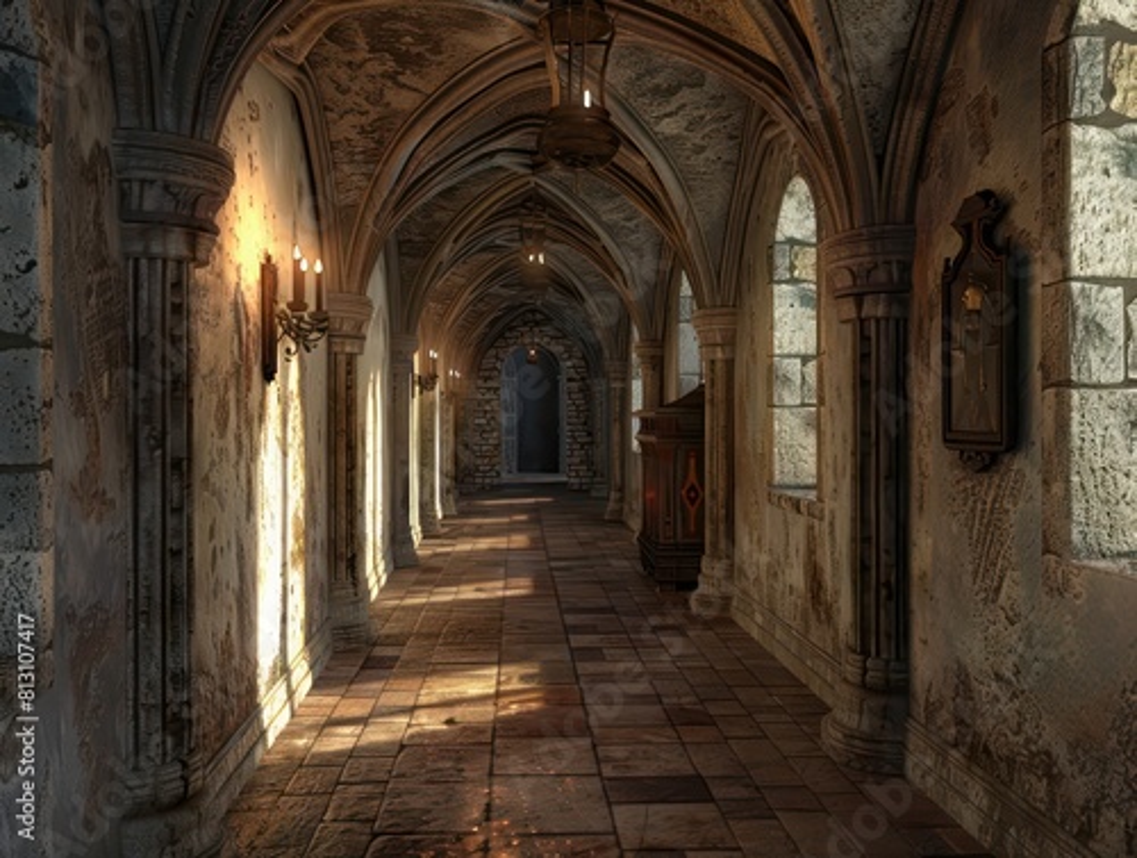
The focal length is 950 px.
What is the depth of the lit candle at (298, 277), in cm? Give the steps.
Edges: (299, 247), (298, 311)
Actual size ~ 34.2 cm
Apparent size = sqrt((299 - 298)**2 + (311 - 247)**2) = 64 px
Depth = focal length * actual size / apparent size = 950 * 34.2 / 64 = 507.7 cm
